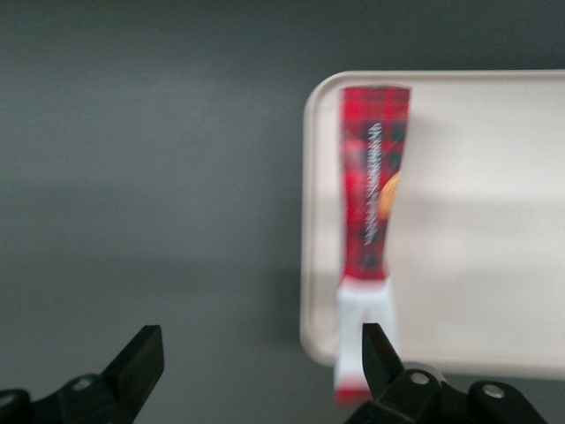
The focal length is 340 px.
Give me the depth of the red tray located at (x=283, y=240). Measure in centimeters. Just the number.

Not found.

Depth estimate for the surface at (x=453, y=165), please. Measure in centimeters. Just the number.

29.9

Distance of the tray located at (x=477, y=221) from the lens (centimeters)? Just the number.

30.7

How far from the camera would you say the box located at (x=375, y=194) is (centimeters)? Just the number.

25.4

